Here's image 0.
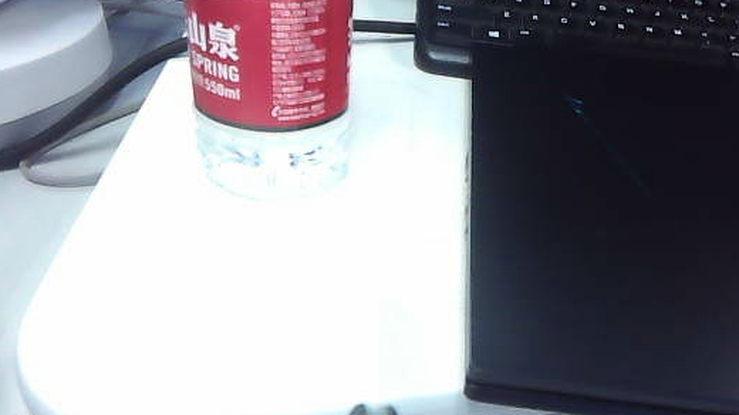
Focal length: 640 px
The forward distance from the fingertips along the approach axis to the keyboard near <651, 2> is 371 mm.
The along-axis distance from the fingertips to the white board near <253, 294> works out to 103 mm.
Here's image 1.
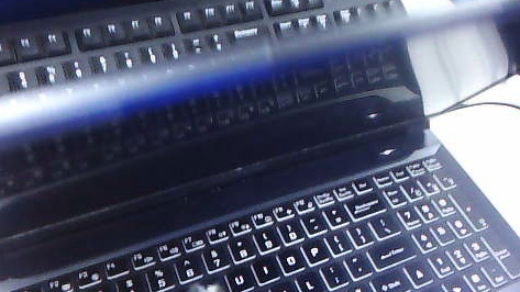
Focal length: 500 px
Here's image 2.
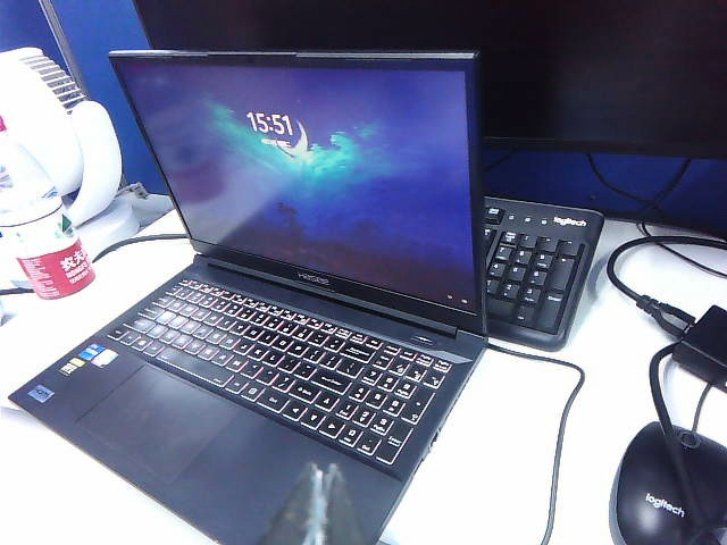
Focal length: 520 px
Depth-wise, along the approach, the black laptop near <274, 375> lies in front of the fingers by 268 mm.
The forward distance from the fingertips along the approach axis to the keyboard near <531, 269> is 357 mm.
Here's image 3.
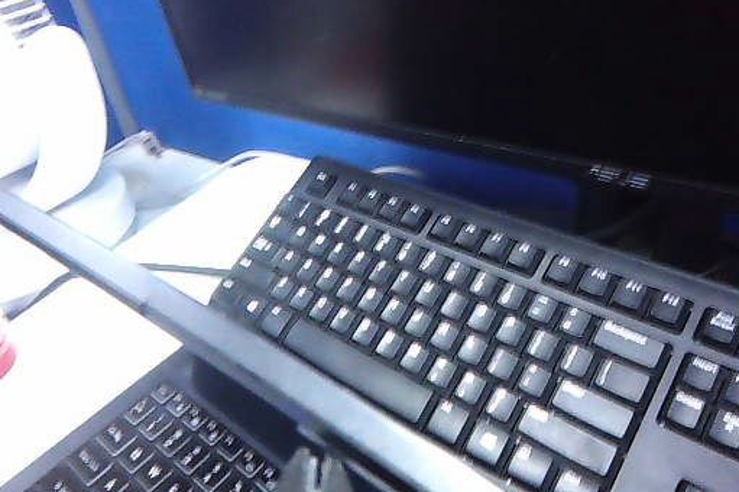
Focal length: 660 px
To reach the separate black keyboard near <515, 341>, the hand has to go right.
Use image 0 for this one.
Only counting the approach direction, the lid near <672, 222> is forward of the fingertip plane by 148 mm.
